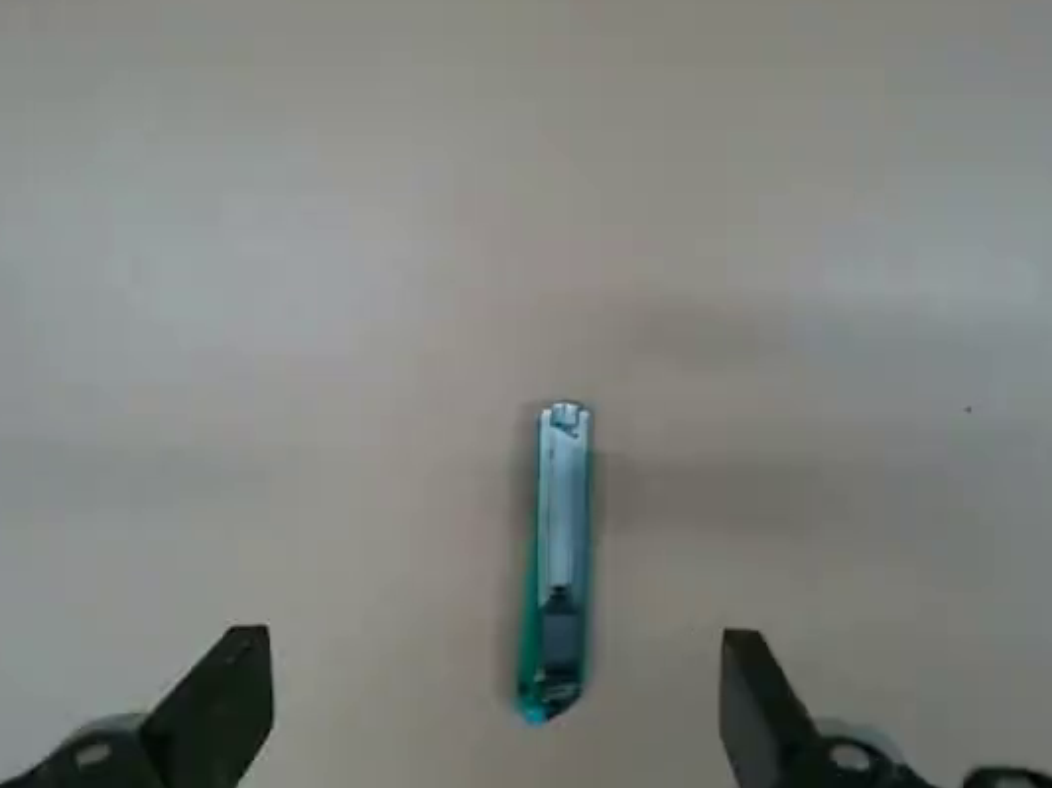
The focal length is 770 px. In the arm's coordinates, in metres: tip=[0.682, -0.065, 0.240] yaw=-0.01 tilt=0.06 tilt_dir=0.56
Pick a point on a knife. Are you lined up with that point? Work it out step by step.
Knife: pixel (558, 564)
Going straight down, the gripper lands at: (508, 450)
Gap right in the image: about 0.025 m
Gap up in the image: about -0.058 m
Image right, in the arm's axes = (cos(yaw), sin(yaw)) = (cos(-0.01), sin(-0.01)) = (1.000, -0.010)
Image up, in the arm's axes = (-sin(yaw), cos(yaw)) = (0.010, 1.000)
Move = gap right * image right + gap up * image up = 0.025 * (1.000, -0.010) + (-0.058) * (0.010, 1.000) = (0.024, -0.058) m
New position = tip + move = (0.682, -0.065) + (0.024, -0.058) = (0.706, -0.123) m
Length of the move = sqrt(0.024^2 + (-0.058)^2) = 0.063 m
Lined up (within 0.02 m)? 0.063 >= 0.02, so no
